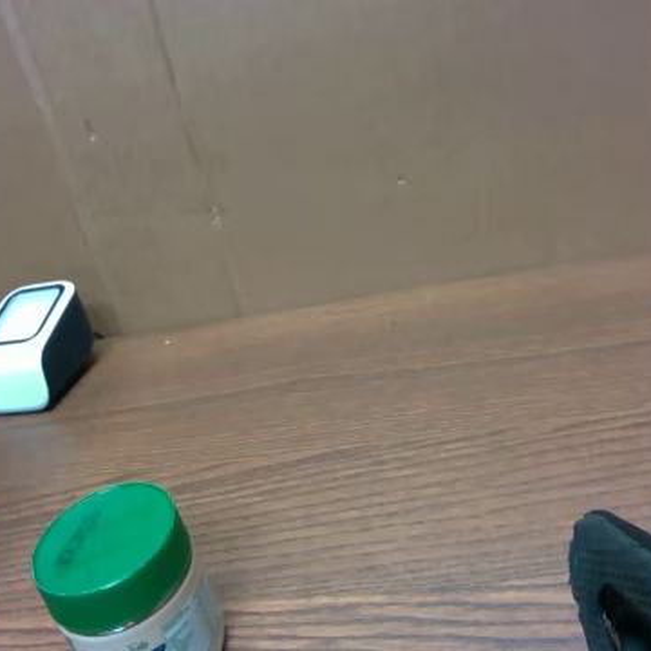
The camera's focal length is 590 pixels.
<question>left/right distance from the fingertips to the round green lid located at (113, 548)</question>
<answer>Left: 3.0 inches.</answer>
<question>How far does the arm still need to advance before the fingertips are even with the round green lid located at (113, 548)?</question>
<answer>Around 4.5 inches.</answer>
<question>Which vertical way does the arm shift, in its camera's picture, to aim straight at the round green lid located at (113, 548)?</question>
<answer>Down.</answer>
